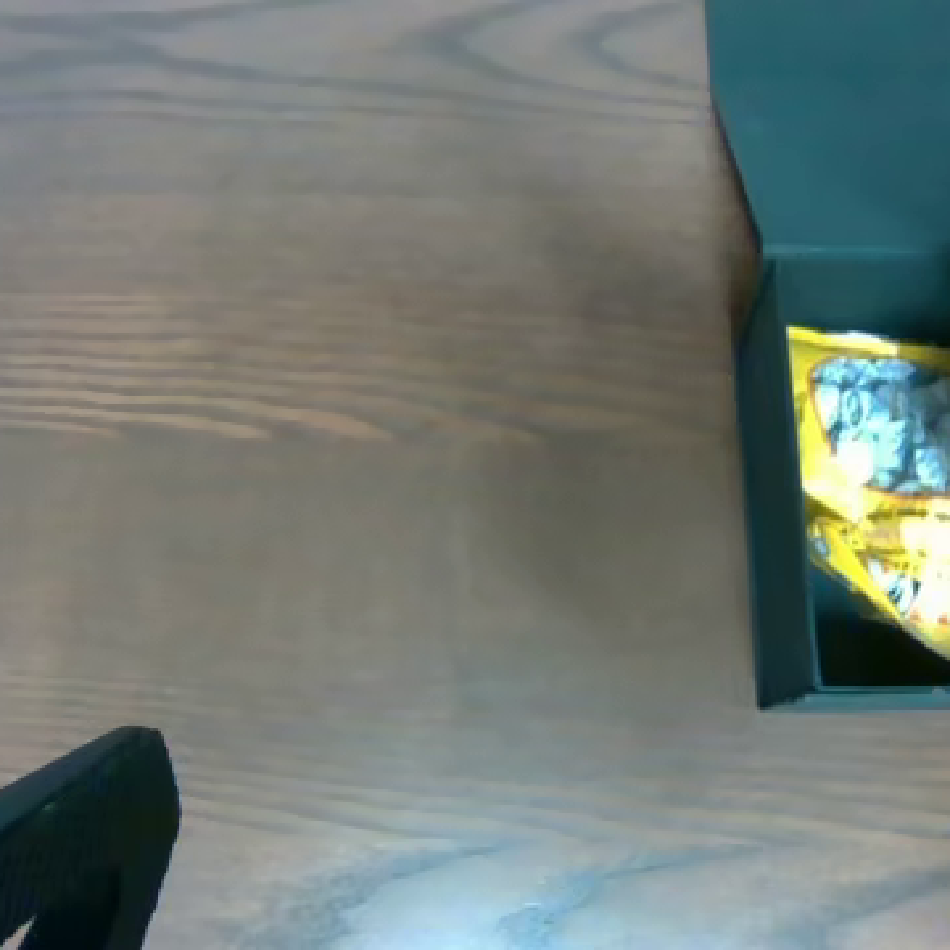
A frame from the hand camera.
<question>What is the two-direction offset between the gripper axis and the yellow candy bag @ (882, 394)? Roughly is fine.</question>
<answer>right by 0.14 m; down by 0.06 m</answer>
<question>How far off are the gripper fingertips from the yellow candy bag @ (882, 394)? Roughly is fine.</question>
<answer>about 0.33 m</answer>
